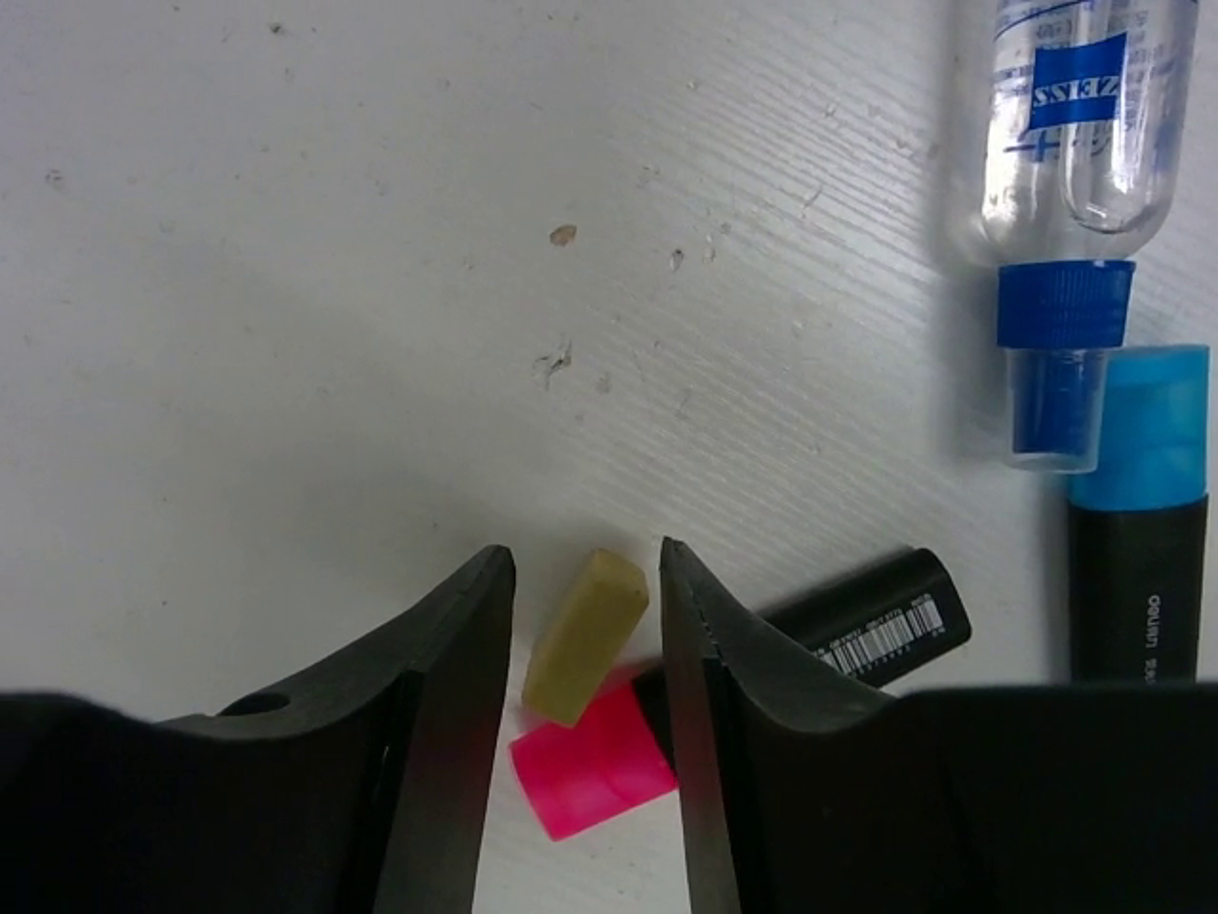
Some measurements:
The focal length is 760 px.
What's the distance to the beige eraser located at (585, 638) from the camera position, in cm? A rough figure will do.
15 cm
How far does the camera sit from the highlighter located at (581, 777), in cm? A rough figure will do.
16 cm
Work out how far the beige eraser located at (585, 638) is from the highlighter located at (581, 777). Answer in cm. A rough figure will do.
3 cm
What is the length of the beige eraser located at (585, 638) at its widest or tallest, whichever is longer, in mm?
37 mm
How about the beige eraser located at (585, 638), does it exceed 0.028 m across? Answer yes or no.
No
